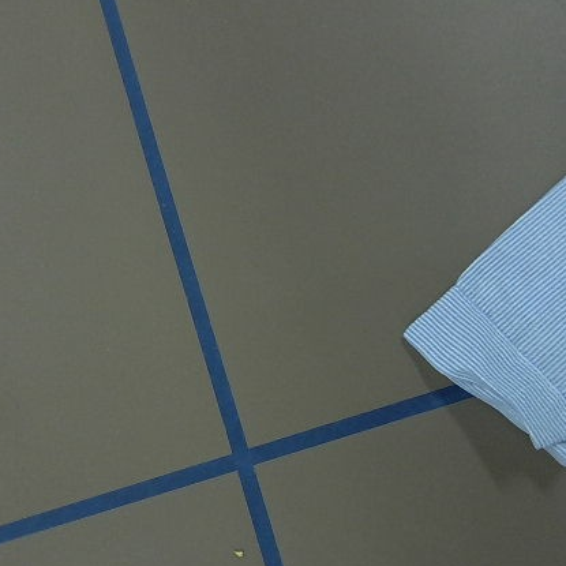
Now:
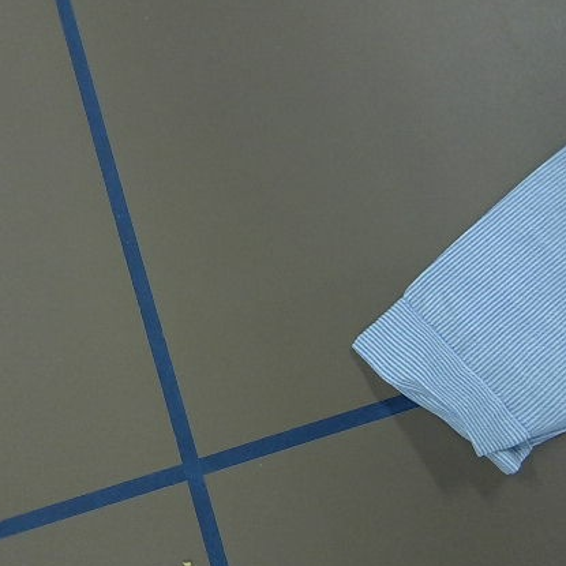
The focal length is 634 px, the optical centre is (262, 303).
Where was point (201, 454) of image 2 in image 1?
[250, 444]
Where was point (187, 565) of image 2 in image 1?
[239, 554]
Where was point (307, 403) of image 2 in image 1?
[358, 393]
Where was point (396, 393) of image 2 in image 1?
[448, 383]
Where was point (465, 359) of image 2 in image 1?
[521, 348]
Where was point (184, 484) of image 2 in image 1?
[235, 474]
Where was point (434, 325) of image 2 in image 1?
[489, 313]
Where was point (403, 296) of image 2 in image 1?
[456, 284]
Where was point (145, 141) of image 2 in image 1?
[189, 127]
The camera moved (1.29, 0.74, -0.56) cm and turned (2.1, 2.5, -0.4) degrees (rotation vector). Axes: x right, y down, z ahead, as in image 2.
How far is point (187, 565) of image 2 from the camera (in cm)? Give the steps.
In image 1: (239, 554)
Lens distortion: small
With the camera's turn undone = (239, 554) rotated by (-2.1, -2.5, 0.4) degrees = (209, 582)
Parallax in x = 209 - 187 = 22 px
Pixels from centre = 209 - 262 = -53 px
Depth = (focal length * move right - pixels from centre * move ahead) / parallax = (634 * 1.29 - (-53) * (-0.56)) / 22 = (817.86 - 29.68) / 22 = 788.18 / 22 = 35.8 cm
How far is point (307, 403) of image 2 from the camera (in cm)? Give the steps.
In image 1: (358, 393)
Lens distortion: small
With the camera's turn undone = (358, 393) rotated by (-2.1, -2.5, 0.4) degrees = (330, 417)
Parallax in x = 330 - 307 = 23 px
Pixels from centre = 330 - 262 = 68 px
Depth = (focal length * move right - pixels from centre * move ahead) / parallax = (634 * 1.29 - 68 * (-0.56)) / 23 = (817.86 - (-38.08)) / 23 = 855.94 / 23 = 37.2 cm
